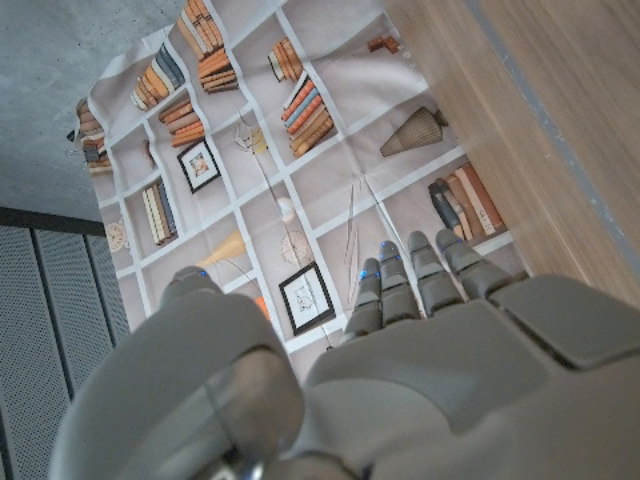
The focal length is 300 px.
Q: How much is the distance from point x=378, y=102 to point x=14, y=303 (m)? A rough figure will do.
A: 1.47 m
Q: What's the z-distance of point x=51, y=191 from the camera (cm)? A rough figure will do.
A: 140 cm
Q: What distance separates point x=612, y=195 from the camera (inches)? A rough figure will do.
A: 8 in
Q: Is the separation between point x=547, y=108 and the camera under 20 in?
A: Yes
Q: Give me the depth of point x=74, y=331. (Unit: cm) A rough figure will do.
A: 136 cm
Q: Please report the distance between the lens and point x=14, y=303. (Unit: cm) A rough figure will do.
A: 124 cm
